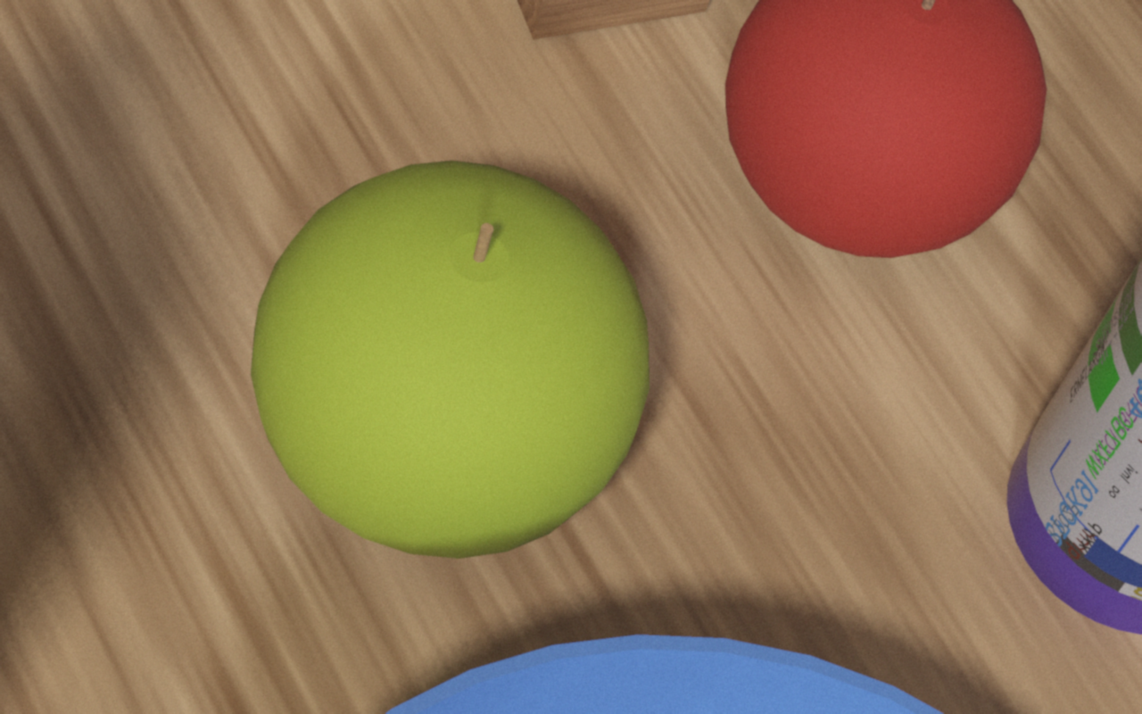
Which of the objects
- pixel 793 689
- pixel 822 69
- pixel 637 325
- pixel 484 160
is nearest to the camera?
pixel 793 689

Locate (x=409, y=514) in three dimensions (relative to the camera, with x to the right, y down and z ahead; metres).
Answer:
(-0.032, 0.032, 0.551)

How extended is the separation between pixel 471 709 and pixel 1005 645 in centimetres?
15.0

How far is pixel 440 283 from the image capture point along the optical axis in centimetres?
54.2

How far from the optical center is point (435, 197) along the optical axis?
555mm

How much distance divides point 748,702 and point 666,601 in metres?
0.07

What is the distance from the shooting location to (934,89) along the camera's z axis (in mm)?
608

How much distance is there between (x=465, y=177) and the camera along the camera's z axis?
56.3 centimetres

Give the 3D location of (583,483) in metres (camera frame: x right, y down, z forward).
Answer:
(0.003, 0.026, 0.560)

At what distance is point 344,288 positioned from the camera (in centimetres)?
54.5

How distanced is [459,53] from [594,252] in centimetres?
12.8

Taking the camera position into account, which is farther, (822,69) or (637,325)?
(822,69)

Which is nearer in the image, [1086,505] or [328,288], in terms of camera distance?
[328,288]

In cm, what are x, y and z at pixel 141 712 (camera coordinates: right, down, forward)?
(-8.9, 7.3, 56.5)

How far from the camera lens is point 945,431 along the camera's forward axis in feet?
2.10

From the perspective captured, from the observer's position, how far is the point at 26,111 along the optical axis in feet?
2.10

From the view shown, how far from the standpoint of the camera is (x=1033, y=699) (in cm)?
60.5

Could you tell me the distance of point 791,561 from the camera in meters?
0.61

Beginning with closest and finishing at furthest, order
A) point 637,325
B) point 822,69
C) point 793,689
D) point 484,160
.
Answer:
point 793,689
point 637,325
point 822,69
point 484,160

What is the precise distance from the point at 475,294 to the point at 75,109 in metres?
0.15

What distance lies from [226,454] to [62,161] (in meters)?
0.09

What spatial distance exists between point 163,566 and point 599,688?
111 mm
